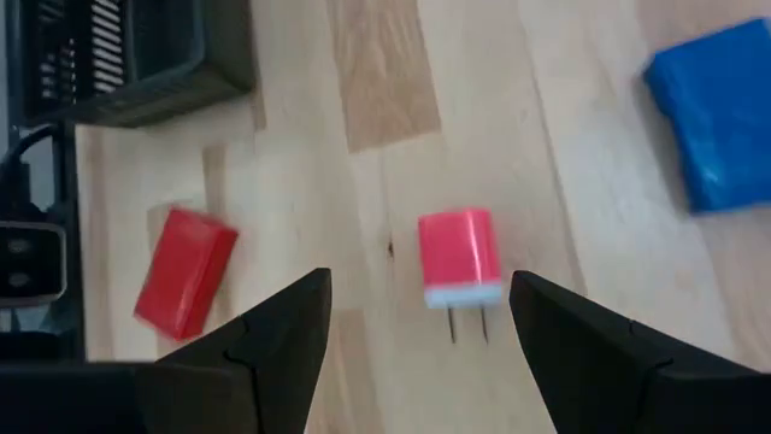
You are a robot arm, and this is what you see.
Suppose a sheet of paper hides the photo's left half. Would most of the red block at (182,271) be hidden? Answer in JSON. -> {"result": "yes"}
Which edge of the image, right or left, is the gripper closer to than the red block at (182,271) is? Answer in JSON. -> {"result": "right"}
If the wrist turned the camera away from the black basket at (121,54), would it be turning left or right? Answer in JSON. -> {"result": "right"}
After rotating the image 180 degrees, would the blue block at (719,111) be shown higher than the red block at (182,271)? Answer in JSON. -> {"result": "no"}
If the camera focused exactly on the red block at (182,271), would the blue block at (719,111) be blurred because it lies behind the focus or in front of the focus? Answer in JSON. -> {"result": "in front of the focus"}
